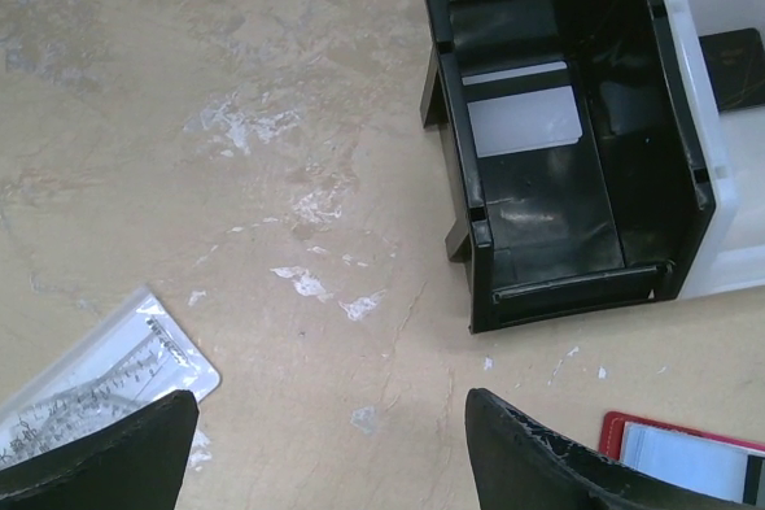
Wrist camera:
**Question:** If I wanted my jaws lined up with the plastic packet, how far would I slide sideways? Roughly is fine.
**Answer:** From here, 0.13 m left.

